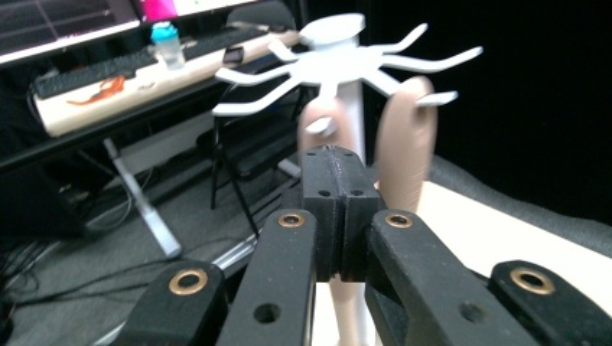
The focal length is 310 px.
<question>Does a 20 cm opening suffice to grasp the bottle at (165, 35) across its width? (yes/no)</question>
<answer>Yes.</answer>
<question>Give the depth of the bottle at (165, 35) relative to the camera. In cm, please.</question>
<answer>Around 110.1 cm.</answer>
